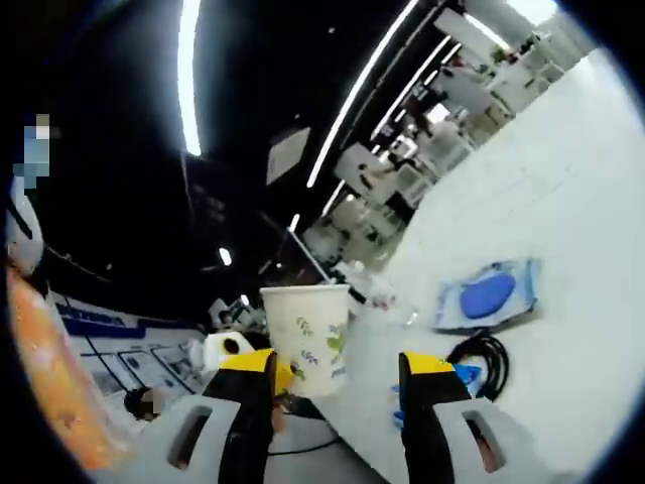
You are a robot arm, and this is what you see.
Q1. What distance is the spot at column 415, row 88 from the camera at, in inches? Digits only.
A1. 91.2

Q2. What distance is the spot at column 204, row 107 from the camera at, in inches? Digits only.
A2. 63.5

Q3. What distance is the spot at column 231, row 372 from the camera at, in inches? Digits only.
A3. 3.1

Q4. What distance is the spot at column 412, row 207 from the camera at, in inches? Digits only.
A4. 119.2

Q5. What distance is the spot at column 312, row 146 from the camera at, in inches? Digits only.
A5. 163.8

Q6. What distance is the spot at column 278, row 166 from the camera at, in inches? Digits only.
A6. 125.0

